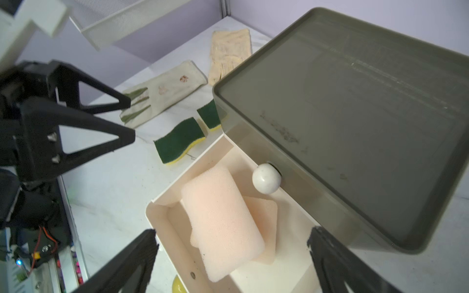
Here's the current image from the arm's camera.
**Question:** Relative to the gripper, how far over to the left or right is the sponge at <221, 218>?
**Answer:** I'd say 14 mm to the left.

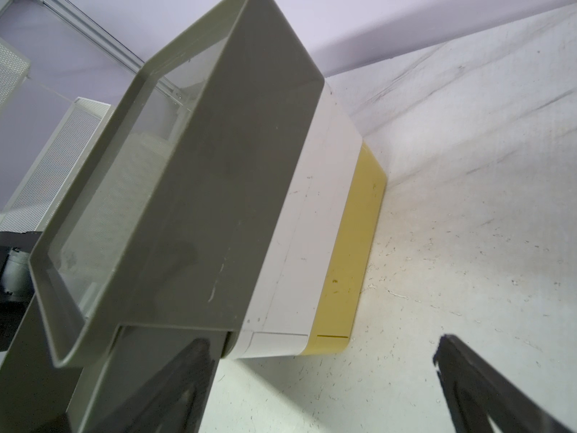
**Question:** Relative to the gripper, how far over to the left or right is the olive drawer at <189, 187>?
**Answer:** I'd say 61 mm to the left.

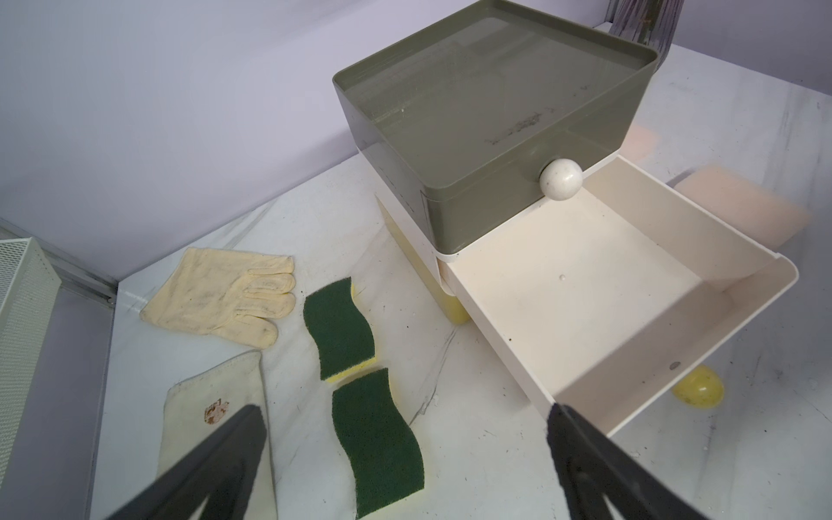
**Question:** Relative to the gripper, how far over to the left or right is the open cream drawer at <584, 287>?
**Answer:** I'd say 165 mm to the right.

